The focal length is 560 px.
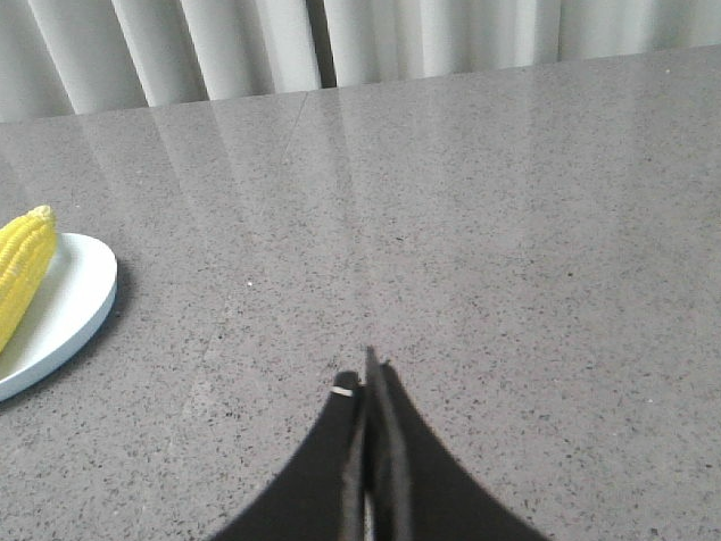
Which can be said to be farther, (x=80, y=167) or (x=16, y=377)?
(x=80, y=167)

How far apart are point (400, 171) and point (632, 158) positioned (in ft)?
0.65

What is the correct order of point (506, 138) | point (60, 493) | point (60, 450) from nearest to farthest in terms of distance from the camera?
point (60, 493) → point (60, 450) → point (506, 138)

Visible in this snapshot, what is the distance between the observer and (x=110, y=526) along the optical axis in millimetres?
270

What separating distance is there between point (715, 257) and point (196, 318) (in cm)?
34.5

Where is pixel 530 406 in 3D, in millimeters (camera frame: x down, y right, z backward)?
(70, 88, -292)

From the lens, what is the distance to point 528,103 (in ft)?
1.98

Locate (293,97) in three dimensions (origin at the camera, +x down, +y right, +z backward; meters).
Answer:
(-0.223, -0.086, -0.718)

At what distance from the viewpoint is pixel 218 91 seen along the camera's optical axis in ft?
2.45

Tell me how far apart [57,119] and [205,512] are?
0.69 metres

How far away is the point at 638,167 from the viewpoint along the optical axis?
1.532ft

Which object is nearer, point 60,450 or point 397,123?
point 60,450

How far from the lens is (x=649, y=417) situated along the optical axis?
0.28 metres

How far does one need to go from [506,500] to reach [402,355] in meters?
0.10

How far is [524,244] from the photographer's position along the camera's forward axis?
1.322ft

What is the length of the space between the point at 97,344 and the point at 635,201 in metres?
0.40

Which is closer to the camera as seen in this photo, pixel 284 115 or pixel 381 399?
pixel 381 399

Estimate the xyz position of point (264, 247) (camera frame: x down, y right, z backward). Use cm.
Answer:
(-1.9, -7.7, -44.5)

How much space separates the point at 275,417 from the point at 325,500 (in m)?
0.25

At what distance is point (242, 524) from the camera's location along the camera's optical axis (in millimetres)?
66

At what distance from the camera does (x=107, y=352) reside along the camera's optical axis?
370 millimetres

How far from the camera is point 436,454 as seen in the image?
81 millimetres

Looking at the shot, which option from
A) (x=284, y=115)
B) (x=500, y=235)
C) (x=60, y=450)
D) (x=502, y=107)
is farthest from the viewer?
(x=284, y=115)
